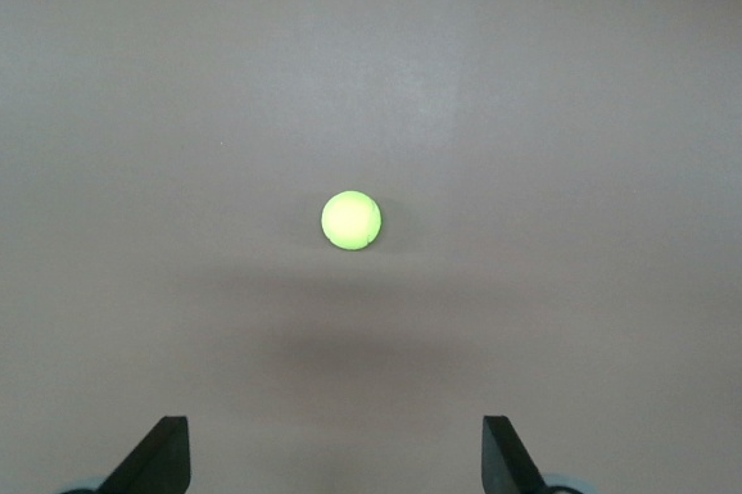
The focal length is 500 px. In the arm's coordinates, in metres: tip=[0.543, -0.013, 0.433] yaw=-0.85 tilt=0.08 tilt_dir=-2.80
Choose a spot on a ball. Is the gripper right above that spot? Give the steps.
Ball: pixel (351, 218)
Spot straight below the gripper: (370, 234)
Error right in the image ≈ -0.020 m
Error up in the image ≈ 0.019 m
Image right, in the arm's axes = (cos(yaw), sin(yaw)) = (cos(-0.85), sin(-0.85)) = (0.660, -0.751)
Image up, in the arm's axes = (-sin(yaw), cos(yaw)) = (0.751, 0.660)
Move = error right × image right + error up × image up = -0.020 × (0.660, -0.751) + 0.019 × (0.751, 0.660) = (0.001, 0.028) m
Target = tip + move = (0.543, -0.013) + (0.001, 0.028) = (0.544, 0.015) m
Distance to move = √(0.001² + 0.028²) = 0.028 m
Lined up (within 0.02 m)? 0.028 ≥ 0.02, so no
